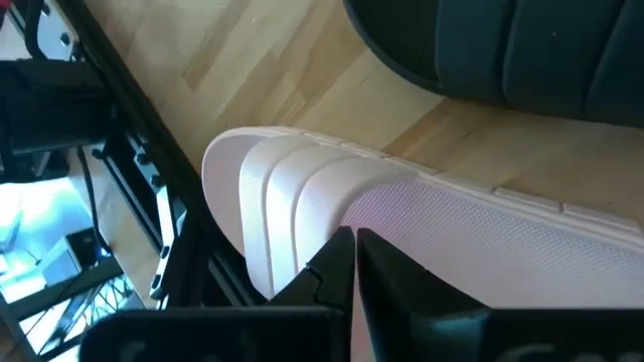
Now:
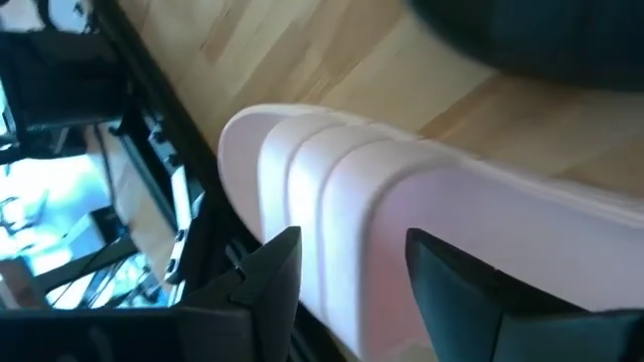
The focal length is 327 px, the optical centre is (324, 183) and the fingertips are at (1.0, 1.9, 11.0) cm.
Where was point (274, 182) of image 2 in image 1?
[252, 196]
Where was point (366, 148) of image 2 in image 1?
[335, 165]
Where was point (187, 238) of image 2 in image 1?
[170, 255]
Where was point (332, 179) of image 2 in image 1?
[304, 193]
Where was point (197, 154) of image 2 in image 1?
[180, 174]
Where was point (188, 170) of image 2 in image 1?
[171, 190]
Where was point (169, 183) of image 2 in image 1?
[154, 203]
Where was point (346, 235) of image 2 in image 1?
[316, 244]
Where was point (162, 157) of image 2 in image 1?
[146, 178]
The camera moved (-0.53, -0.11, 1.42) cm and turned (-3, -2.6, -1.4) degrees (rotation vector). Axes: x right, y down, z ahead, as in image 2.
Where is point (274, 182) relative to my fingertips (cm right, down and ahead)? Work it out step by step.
Match in image 1: (252, 196)
Lens distortion: small
With the camera's turn undone = (252, 196) rotated by (3, 2.6, 1.4) degrees = (267, 177)
Disparity in x = 267 - 274 = -7 px, too small to triangulate
Estimated depth ≈ 14.3 cm
Right of the camera = (x - centre x) × depth / focal length = (274 - 324) × 14.3 / 327 = -2.2 cm
Down from the camera = (y - centre y) × depth / focal length = (182 - 183) × 14.3 / 327 = 0.0 cm
Offset = (right, down, depth) - fingertips = (-2.2, 0.0, 14.3) - (1.0, 1.9, 11.0) = (-3.2, -1.9, 3.3) cm
Between the fingers? no
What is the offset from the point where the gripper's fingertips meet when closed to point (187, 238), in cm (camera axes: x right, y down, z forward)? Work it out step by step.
Match in image 1: (170, 255)
Lens distortion: small
With the camera's turn undone = (170, 255) rotated by (3, 2.6, 1.4) degrees = (188, 233)
Disparity in y = 233 - 238 = -5 px, too small to triangulate
Estimated depth ≈ 19.3 cm
Right of the camera = (x - centre x) × depth / focal length = (187 - 324) × 19.3 / 327 = -8.1 cm
Down from the camera = (y - centre y) × depth / focal length = (238 - 183) × 19.3 / 327 = 3.2 cm
Offset = (right, down, depth) - fingertips = (-8.1, 3.2, 19.3) - (1.0, 1.9, 11.0) = (-9.1, 1.3, 8.3) cm
Between the fingers? no
